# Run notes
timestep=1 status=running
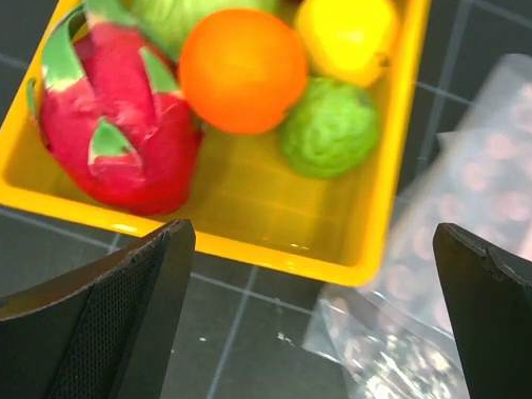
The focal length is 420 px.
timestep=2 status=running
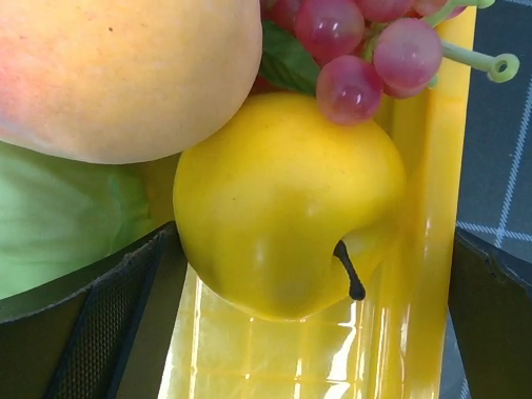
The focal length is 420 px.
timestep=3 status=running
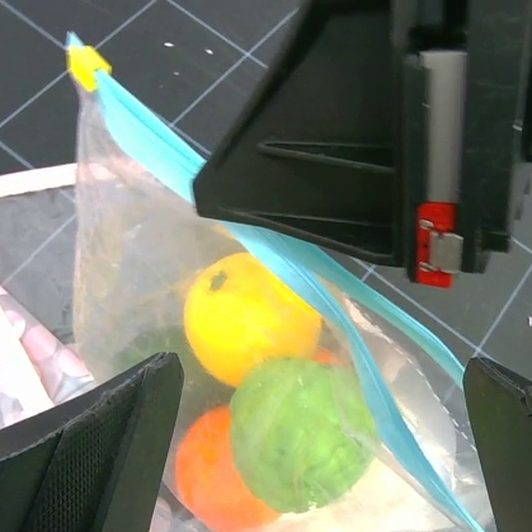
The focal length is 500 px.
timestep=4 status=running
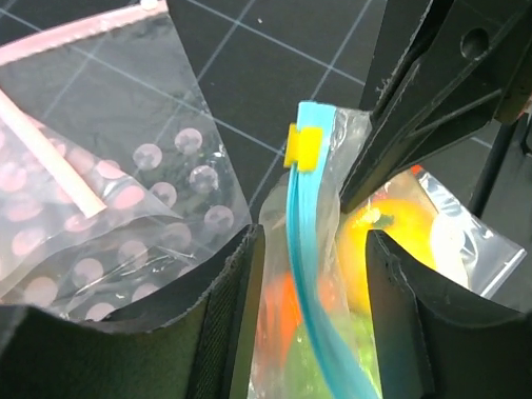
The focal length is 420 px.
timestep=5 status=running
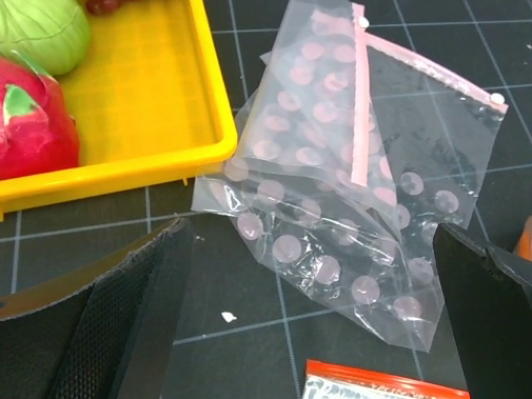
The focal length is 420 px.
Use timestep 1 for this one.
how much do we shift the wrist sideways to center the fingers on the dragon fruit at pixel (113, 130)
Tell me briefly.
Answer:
Approximately 11.0 cm left.
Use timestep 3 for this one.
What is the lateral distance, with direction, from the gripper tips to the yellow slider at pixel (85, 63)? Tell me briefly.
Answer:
8.3 cm left, approximately.
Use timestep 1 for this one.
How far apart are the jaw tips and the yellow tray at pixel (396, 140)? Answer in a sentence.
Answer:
The gap is 15.6 cm.
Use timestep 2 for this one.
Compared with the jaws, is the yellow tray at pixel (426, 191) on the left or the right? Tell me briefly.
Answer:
Right.
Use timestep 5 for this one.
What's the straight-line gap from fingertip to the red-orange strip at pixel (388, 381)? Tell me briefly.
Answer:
Roughly 24.1 cm.
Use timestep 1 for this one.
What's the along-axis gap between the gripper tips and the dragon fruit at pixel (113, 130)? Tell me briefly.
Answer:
8.5 cm from the fingertips.
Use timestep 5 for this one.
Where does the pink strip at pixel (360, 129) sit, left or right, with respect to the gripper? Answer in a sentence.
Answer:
That's right.
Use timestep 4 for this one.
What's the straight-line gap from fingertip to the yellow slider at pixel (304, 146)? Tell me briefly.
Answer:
Around 3.2 cm, I'd say.
